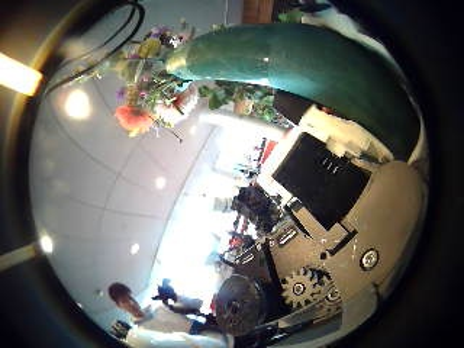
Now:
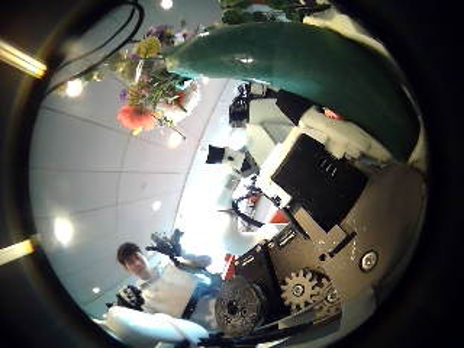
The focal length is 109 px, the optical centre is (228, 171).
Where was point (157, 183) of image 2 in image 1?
[137, 226]
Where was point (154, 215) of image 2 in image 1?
[131, 258]
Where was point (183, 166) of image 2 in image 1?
[164, 210]
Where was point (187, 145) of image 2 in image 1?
[170, 191]
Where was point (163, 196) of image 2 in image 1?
[141, 240]
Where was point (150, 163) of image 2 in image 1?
[132, 205]
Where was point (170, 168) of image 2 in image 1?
[151, 213]
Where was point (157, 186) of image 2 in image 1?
[136, 229]
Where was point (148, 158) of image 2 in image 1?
[131, 201]
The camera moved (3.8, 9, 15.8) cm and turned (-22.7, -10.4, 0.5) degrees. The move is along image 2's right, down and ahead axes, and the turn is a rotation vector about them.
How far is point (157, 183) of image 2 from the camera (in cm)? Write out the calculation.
Same point in image 1: (137, 226)
Lens distortion: too large to triangulate
Depth ≈ 201.9 cm
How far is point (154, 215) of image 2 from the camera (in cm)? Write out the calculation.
Same point in image 1: (131, 258)
Lens distortion: too large to triangulate
Depth ≈ 215.1 cm
